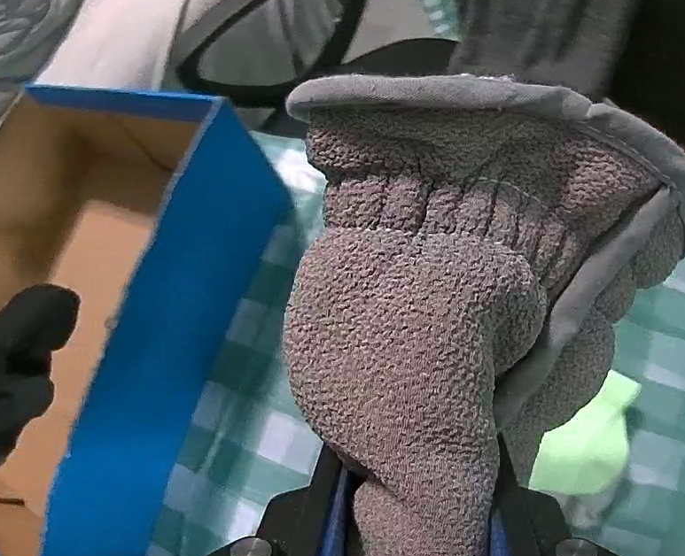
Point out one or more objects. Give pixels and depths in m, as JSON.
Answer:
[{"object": "grey fleece mitten", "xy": [410, 378], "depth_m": 0.096}]

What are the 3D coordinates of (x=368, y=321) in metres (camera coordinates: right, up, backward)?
(0.005, -0.008, -0.101)

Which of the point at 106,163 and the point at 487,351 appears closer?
the point at 487,351

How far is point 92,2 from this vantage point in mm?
1072

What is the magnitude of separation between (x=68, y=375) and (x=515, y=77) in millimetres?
554

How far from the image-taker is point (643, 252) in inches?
4.09

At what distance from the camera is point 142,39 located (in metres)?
0.96

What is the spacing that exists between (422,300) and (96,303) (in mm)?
377

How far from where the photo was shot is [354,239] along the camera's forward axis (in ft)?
0.35

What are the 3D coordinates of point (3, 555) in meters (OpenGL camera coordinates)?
(-0.215, -0.162, -0.257)

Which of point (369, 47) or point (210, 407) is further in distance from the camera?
point (369, 47)

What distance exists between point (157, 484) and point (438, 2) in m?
1.45

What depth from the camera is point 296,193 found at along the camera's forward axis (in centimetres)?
39.0

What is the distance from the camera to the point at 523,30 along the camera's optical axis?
54.6cm

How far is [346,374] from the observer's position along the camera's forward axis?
0.10 m

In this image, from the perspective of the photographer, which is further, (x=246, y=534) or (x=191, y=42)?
(x=191, y=42)

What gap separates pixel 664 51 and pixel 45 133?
55.4 cm

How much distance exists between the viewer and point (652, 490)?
0.26m
